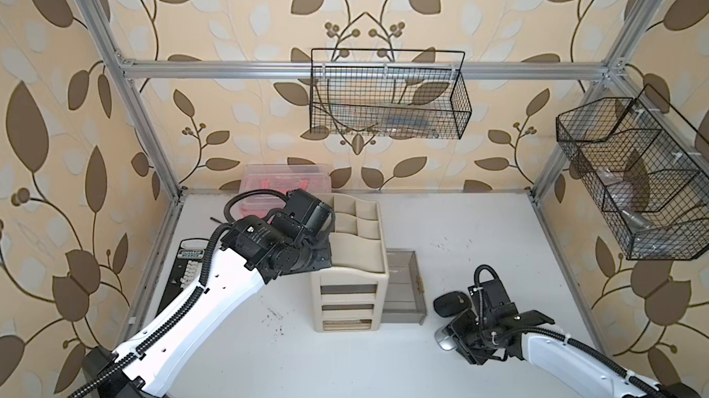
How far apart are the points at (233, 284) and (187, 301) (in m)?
0.055
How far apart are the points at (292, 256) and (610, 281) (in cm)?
87.5
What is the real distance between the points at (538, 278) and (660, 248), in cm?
38.5
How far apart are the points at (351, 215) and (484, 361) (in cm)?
40.6
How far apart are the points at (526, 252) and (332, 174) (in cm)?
61.6
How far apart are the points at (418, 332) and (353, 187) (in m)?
0.534
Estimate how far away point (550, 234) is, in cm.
118.4
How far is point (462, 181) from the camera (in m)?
1.241
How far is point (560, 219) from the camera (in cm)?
118.7
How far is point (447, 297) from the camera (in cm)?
96.7
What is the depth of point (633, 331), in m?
0.865
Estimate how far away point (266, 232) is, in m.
0.494
